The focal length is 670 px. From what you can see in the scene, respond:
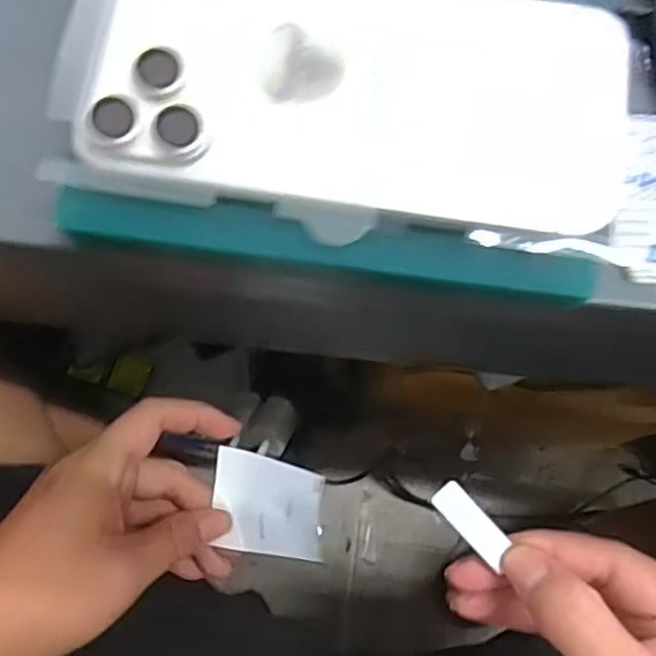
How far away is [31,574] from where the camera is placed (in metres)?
0.29

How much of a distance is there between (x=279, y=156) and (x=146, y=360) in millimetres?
539

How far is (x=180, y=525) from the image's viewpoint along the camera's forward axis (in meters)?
0.34

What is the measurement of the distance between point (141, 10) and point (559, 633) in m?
0.25

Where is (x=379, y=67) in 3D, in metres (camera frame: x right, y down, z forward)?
(0.016, -0.080, 0.207)

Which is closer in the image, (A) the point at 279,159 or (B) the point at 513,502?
(A) the point at 279,159

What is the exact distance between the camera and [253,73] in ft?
0.66

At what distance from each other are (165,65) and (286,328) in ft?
1.63

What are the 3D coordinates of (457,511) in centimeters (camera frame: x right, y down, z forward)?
(5.1, 7.3, 26.5)

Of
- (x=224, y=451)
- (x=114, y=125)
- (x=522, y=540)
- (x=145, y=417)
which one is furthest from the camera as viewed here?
(x=224, y=451)

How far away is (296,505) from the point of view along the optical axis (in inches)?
16.25

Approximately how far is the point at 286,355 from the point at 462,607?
43.2cm

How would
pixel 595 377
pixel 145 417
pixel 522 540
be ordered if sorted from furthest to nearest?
pixel 595 377, pixel 145 417, pixel 522 540

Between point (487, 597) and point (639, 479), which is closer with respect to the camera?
point (487, 597)

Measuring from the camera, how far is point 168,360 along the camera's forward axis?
2.289 ft

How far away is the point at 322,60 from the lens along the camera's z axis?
0.20 meters

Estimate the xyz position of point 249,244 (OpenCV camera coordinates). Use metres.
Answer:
(-0.023, -0.025, 0.199)

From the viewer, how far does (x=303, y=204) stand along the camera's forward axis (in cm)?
19.7

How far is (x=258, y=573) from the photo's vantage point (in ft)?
2.92

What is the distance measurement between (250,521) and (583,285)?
0.789 feet

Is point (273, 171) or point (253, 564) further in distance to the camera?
point (253, 564)

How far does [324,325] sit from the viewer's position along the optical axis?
0.69 meters

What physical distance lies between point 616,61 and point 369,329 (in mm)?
484
